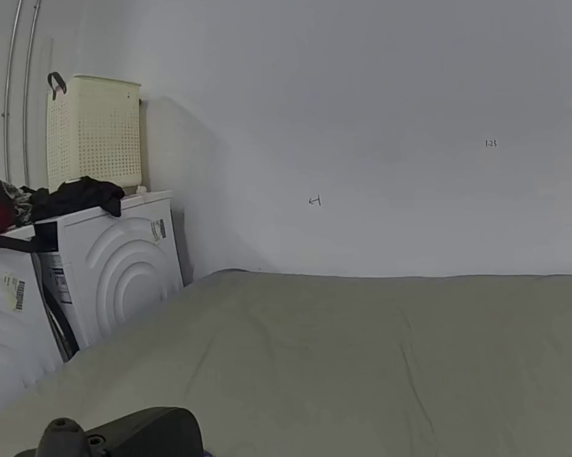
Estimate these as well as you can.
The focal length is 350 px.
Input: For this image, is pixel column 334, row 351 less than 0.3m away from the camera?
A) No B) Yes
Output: A
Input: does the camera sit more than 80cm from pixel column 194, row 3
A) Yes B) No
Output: A
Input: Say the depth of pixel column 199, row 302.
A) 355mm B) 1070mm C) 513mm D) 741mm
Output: B
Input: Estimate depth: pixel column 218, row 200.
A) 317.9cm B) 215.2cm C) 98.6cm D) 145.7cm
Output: D
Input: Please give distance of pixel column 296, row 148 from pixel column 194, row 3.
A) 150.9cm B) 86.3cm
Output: B
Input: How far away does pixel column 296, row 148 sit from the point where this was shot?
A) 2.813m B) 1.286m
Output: B
